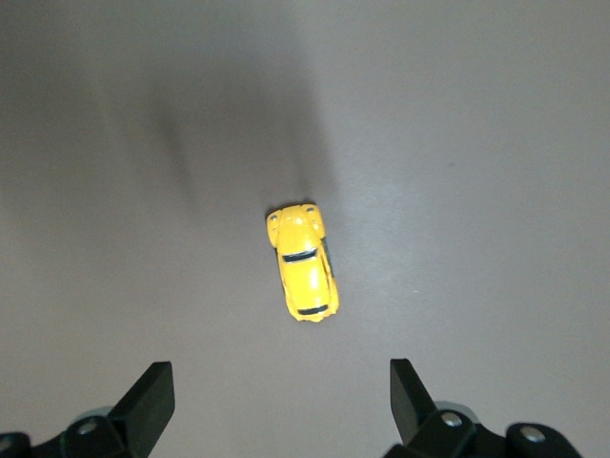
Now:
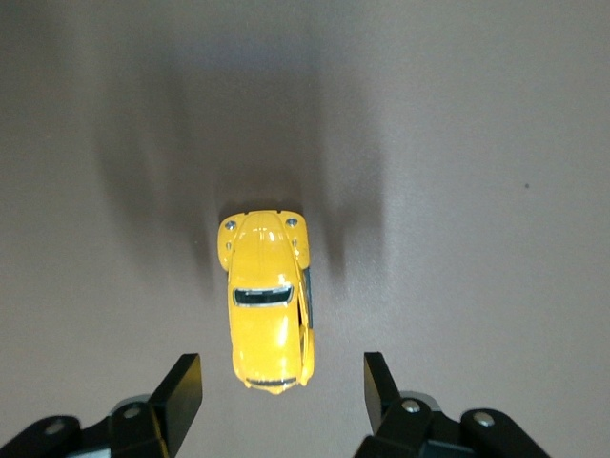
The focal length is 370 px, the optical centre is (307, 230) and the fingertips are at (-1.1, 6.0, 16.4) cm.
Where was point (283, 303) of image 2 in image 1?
[312, 257]
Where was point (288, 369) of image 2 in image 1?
[321, 302]
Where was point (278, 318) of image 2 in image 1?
[311, 267]
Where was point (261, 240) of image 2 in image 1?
[294, 224]
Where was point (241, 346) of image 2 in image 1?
[291, 289]
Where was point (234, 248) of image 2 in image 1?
[279, 230]
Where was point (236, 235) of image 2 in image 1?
[278, 223]
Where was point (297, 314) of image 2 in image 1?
[322, 264]
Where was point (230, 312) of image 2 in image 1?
[281, 269]
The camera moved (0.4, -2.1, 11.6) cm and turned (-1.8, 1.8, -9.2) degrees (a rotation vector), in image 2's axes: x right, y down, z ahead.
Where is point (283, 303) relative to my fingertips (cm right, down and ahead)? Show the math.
Match in image 1: (312, 257)
Lens distortion: small
Without the rotation = (312, 257) rotated by (1.8, -1.8, 9.2) degrees = (297, 245)
Parallax in y = 245 − 303 = -58 px
Pixels from centre = 245 − 230 = 15 px
Depth = (focal length × move down − pixels from centre × move ahead) ÷ parallax = (370 × (-2.1) − 15 × 11.6) ÷ (-58) = (-777 − 174) ÷ (-58) = -951 ÷ (-58) = 16.4 cm
Right of the camera = (x − centre x) × depth ÷ focal length = (283 − 307) × 16.4 ÷ 370 = -1.1 cm
Down from the camera = (y − centre y) × depth ÷ focal length = (303 − 230) × 16.4 ÷ 370 = 3.2 cm
From the fingertips = (right, down, depth) − fingertips = (-1.1, 3.2, 16.4) − (-1.1, 6.0, 16.4) = (0.0, -2.8, 0.0) cm
Between the fingers? no
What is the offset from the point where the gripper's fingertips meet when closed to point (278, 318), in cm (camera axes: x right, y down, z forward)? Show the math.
Match in image 1: (311, 267)
Lens distortion: small
Without the rotation = (311, 267) rotated by (1.8, -1.8, 9.2) degrees = (294, 255)
Parallax in y = 255 − 318 = -63 px
Pixels from centre = 255 − 230 = 25 px
Depth = (focal length × move down − pixels from centre × move ahead) ÷ parallax = (370 × (-2.1) − 25 × 11.6) ÷ (-63) = (-777 − 290) ÷ (-63) = -1067 ÷ (-63) = 16.9 cm
Right of the camera = (x − centre x) × depth ÷ focal length = (278 − 307) × 16.9 ÷ 370 = -1.3 cm
Down from the camera = (y − centre y) × depth ÷ focal length = (318 − 230) × 16.9 ÷ 370 = 4.0 cm
From the fingertips = (right, down, depth) − fingertips = (-1.3, 4.0, 16.9) − (-1.1, 6.0, 16.4) = (-0.2, -2.0, 0.5) cm
Between the fingers? no
